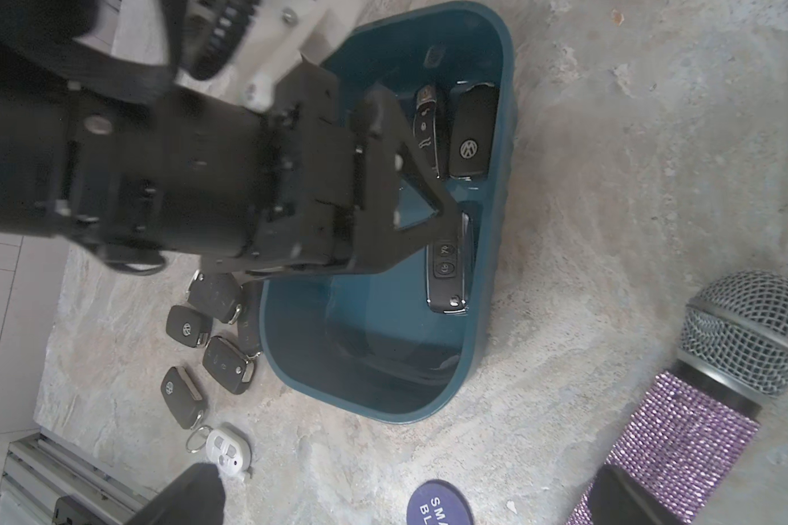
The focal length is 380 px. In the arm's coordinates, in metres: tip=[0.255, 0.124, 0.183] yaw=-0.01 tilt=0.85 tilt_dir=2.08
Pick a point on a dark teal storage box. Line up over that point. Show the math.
Dark teal storage box: at (359, 346)
Spot straight below the gripper: (543, 404)
Gap right in the image: about -0.140 m
Gap up in the image: about 0.035 m
Image right, in the arm's axes = (cos(yaw), sin(yaw)) = (cos(-0.01), sin(-0.01)) = (1.000, -0.010)
Image up, in the arm's axes = (-sin(yaw), cos(yaw)) = (0.010, 1.000)
Move = gap right * image right + gap up * image up = -0.140 * (1.000, -0.010) + 0.035 * (0.010, 1.000) = (-0.140, 0.036) m
Target = tip + move = (0.255, 0.124) + (-0.140, 0.036) = (0.115, 0.160) m
Length of the move = sqrt((-0.140)^2 + 0.036^2) = 0.145 m
Lined up to begin with (within 0.02 m)? 0.145 >= 0.02, so no
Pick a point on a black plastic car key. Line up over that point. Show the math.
Black plastic car key: at (184, 401)
Spot straight below the gripper: (543, 404)
Gap right in the image: about -0.361 m
Gap up in the image: about -0.016 m
Image right, in the arm's axes = (cos(yaw), sin(yaw)) = (cos(-0.01), sin(-0.01)) = (1.000, -0.010)
Image up, in the arm's axes = (-sin(yaw), cos(yaw)) = (0.010, 1.000)
Move = gap right * image right + gap up * image up = -0.361 * (1.000, -0.010) + (-0.016) * (0.010, 1.000) = (-0.361, -0.012) m
Target = tip + move = (0.255, 0.124) + (-0.361, -0.012) = (-0.106, 0.112) m
Length of the move = sqrt((-0.361)^2 + (-0.012)^2) = 0.361 m
Lined up to begin with (within 0.02 m)? 0.361 >= 0.02, so no
